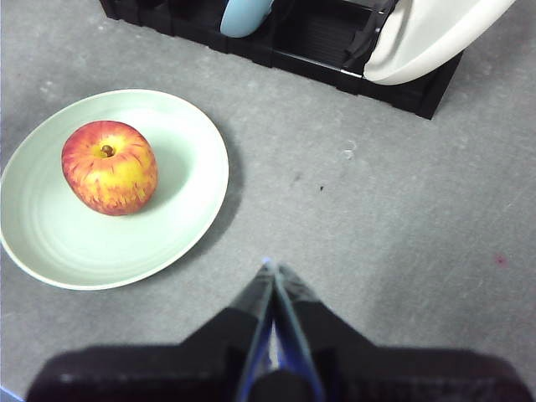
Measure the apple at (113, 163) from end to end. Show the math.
Actual span ≈ 6.8 cm
Opposite edges: (79, 198), (142, 135)
Apparent span = √((142 − 79)² + (198 − 135)²) = 89 px
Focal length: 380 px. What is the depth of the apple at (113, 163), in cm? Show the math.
Distance = focal length × actual span / apparent span = 380 × 6.8 / 89 = 29.0 cm
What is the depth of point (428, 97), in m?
0.36
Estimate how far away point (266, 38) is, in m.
0.40
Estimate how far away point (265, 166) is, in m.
0.36
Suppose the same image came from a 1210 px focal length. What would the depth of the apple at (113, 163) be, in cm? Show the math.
Distance = focal length × actual span / apparent span = 1210 × 6.8 / 89 = 92.4 cm
